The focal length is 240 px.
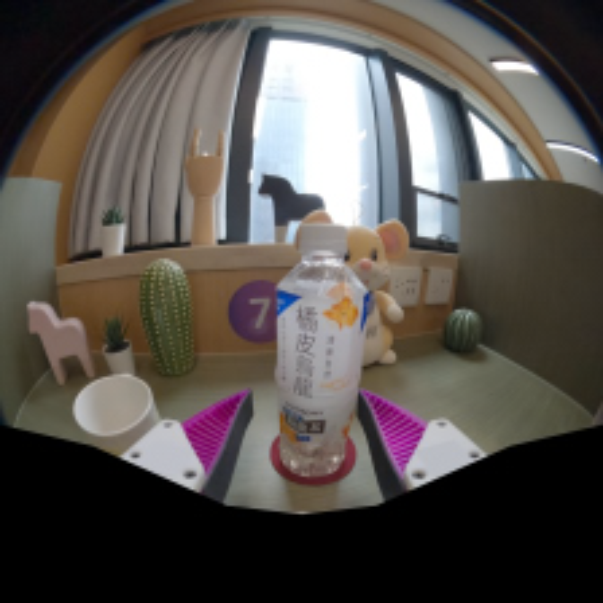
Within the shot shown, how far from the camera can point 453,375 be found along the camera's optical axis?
13.24 inches

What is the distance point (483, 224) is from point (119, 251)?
0.794 metres

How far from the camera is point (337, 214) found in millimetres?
1070

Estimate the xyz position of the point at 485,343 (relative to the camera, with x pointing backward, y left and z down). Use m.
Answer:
(-0.426, -0.439, 0.102)

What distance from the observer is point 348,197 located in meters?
1.070

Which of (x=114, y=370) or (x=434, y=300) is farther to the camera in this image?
(x=434, y=300)

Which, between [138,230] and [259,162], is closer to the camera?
[138,230]

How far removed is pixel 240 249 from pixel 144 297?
0.590 ft

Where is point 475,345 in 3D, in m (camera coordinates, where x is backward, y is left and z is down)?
(-0.401, -0.375, 0.098)

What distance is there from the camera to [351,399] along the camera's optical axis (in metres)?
0.156

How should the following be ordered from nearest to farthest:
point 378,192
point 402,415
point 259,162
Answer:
point 402,415 < point 259,162 < point 378,192

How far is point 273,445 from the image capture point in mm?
218

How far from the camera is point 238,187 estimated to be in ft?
2.615

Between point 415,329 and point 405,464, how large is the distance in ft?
1.666

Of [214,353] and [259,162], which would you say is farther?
[259,162]

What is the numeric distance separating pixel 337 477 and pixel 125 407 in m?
0.227

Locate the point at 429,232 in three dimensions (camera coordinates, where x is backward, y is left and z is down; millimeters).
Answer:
(-1132, -704, -376)

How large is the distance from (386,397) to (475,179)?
166.9cm

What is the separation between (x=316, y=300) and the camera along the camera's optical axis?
0.129 metres

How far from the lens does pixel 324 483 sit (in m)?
0.169

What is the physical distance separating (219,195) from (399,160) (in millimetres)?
880

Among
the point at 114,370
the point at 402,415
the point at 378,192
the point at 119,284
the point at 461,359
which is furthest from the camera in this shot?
the point at 378,192

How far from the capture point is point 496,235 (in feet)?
1.220
